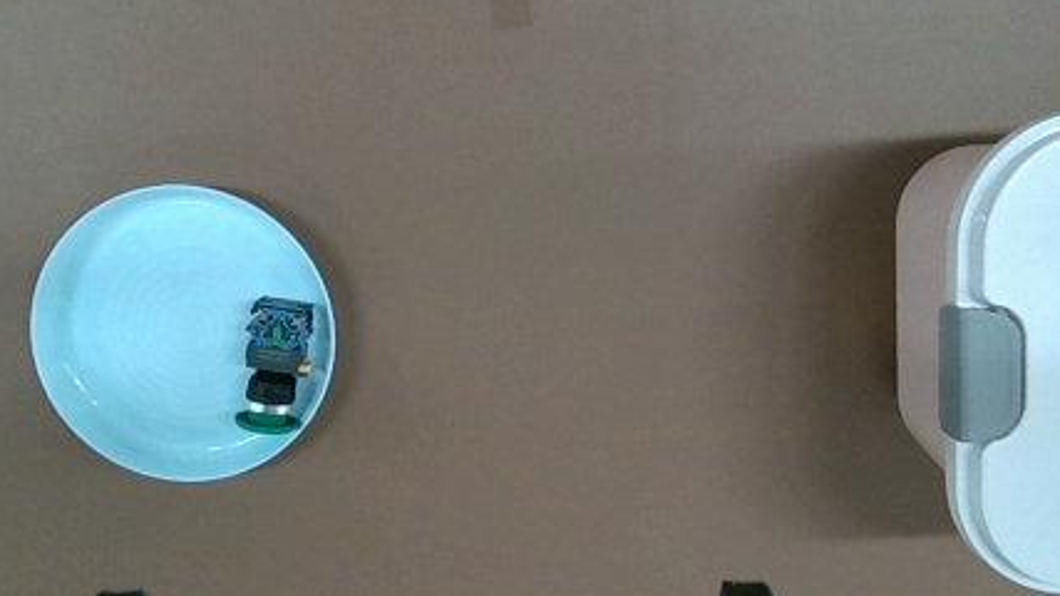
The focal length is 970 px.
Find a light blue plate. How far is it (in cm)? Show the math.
Location: (150, 289)
Endpoints: (183, 187), (183, 480)
Size in pixels = 480 - 187 = 293 px
Real size ≈ 18.3 cm
Depth = focal length * real size / size in pixels = 970 * 18.3 / 293 = 60.6 cm
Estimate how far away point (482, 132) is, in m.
0.585
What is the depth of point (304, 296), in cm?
59.6
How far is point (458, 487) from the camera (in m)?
0.617
